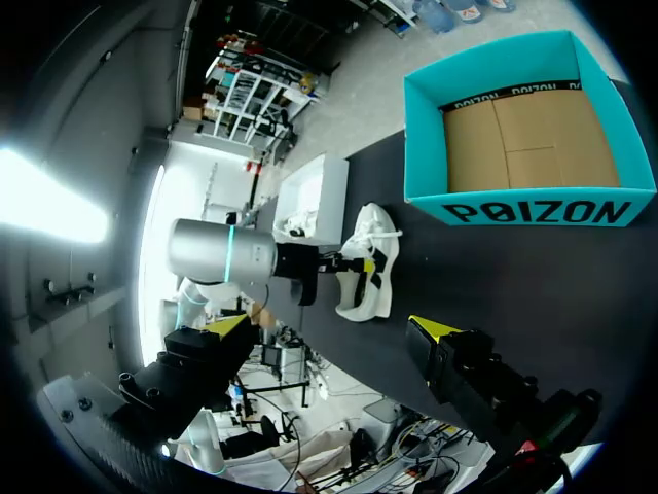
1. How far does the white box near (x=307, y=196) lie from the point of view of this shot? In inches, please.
36.4 in.
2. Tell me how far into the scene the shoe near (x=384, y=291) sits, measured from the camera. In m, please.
0.481 m.
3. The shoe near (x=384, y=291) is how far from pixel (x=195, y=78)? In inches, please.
220.9 in.
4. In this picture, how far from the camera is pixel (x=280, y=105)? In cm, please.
385.6 cm.
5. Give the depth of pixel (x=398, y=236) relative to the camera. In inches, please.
18.8 in.
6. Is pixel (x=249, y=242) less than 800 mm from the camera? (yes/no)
Yes.
